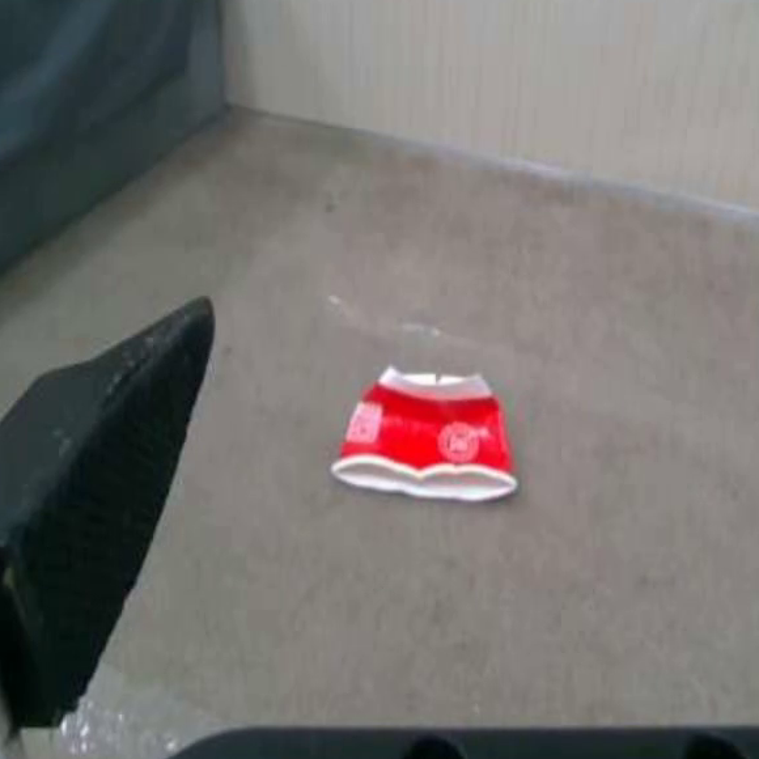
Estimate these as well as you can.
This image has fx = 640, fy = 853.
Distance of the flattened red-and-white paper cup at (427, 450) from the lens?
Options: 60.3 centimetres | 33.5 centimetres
60.3 centimetres
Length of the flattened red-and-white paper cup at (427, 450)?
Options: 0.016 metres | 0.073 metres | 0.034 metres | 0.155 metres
0.155 metres
